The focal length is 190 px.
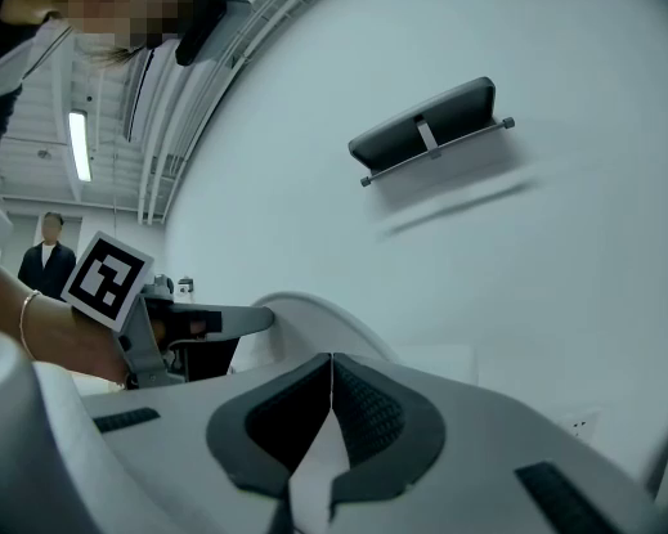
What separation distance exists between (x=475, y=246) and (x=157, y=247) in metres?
4.105

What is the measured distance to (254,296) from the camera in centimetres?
71.4

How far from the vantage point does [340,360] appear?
0.101m

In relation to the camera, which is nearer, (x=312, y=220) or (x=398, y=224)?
(x=398, y=224)

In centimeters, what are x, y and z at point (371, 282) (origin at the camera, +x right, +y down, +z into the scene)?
(8.0, 3.4, 41.3)

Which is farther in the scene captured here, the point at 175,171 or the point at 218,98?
the point at 175,171

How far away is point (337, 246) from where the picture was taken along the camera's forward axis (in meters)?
0.468

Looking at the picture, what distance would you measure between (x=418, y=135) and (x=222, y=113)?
1741 millimetres

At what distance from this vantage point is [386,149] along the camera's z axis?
1.128 ft

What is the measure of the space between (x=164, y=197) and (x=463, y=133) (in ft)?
11.933

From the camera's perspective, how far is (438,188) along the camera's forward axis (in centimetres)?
32.4

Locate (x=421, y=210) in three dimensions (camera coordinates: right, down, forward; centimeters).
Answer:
(16.9, -10.8, 34.5)

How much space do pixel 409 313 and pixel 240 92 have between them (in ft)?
5.633

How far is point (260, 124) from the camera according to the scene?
2.468 ft

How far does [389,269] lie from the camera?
38.7 cm

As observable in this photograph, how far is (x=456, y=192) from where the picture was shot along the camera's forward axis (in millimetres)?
304

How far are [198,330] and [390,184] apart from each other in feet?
1.337

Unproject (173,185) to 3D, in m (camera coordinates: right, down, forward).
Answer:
(-2.219, -1.095, 2.075)

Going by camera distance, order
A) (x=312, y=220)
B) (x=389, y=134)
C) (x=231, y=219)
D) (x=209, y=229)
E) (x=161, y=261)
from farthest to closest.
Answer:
(x=161, y=261) > (x=209, y=229) > (x=231, y=219) > (x=312, y=220) > (x=389, y=134)

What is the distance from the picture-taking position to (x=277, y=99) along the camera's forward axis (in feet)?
2.227

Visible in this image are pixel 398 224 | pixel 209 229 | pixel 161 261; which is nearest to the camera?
pixel 398 224

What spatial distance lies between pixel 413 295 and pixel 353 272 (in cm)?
14.4

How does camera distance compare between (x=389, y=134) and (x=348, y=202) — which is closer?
(x=389, y=134)
